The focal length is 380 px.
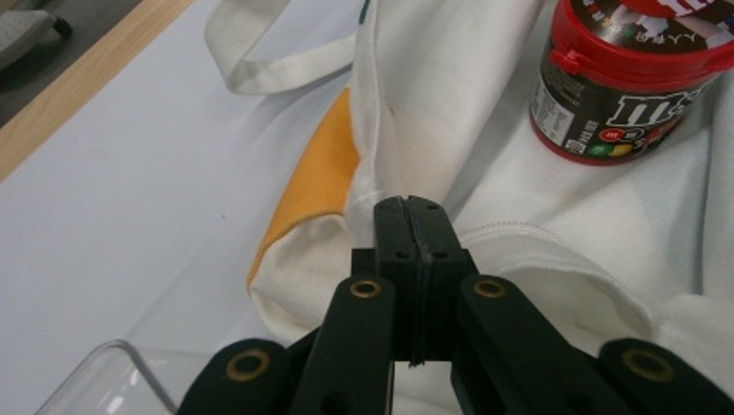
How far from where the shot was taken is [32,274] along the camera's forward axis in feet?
0.780

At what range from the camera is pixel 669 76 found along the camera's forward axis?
128mm

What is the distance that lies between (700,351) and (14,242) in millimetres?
363

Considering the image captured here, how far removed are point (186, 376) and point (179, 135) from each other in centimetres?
15.6

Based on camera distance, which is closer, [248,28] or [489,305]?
[489,305]

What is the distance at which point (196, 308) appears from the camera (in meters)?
0.203

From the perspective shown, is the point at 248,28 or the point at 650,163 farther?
the point at 248,28

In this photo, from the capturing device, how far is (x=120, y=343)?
205 millimetres

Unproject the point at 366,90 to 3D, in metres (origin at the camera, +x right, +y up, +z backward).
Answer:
(-0.001, 0.043, -0.138)

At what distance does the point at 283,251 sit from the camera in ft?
0.371

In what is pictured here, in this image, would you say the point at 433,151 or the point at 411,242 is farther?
the point at 433,151

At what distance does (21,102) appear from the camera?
4.366 feet

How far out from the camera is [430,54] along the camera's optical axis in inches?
6.60

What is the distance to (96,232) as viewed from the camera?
23.9 centimetres

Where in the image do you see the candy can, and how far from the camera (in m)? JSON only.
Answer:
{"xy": [632, 78], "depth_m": 0.131}

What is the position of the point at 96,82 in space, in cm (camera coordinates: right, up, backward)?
(-24.4, 11.3, -33.4)

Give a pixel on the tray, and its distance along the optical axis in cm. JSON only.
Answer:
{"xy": [111, 383], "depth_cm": 19.6}

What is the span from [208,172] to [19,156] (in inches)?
8.22

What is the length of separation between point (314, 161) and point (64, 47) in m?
1.778
